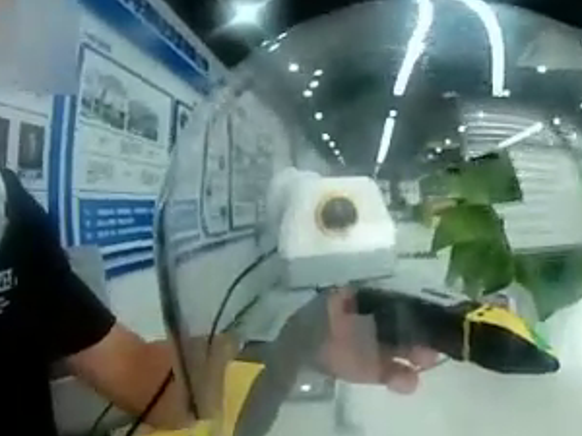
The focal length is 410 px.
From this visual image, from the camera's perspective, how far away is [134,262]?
2.49m

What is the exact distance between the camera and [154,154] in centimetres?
279.6

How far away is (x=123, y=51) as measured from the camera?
2.29 m

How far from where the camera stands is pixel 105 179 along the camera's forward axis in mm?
2212

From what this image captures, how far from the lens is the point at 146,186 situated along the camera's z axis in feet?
8.84

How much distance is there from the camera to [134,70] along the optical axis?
245.7 centimetres

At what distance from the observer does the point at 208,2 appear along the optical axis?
317.9cm

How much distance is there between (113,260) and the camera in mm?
2257

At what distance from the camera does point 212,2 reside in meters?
3.23
